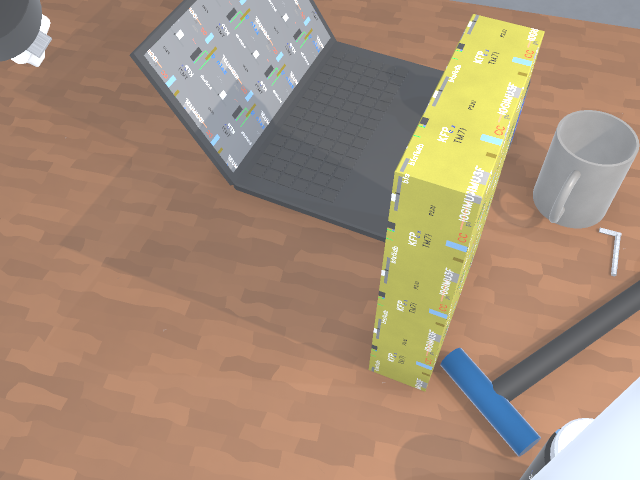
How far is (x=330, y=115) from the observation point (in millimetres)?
890

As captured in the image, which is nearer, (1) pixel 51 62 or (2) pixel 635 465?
(2) pixel 635 465

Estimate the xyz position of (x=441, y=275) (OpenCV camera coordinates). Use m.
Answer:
(0.092, 0.027, 0.517)

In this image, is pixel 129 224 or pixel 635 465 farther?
pixel 129 224

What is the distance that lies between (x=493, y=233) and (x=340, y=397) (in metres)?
0.272

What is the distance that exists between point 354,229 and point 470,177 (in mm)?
342

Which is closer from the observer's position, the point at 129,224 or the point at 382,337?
the point at 382,337

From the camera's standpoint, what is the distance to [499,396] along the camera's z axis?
639 millimetres

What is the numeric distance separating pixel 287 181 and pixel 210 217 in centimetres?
10.1

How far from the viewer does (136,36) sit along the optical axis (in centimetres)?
101.1

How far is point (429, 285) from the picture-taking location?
533 millimetres

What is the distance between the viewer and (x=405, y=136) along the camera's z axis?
86.8cm

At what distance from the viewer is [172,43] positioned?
75.8cm

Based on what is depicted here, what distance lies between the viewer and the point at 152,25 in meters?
1.027

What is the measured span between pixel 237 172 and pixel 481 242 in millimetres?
299

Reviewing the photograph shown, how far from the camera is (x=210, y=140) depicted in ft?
2.601

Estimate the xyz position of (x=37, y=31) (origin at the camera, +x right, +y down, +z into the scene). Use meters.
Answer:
(-0.203, -0.150, 0.490)
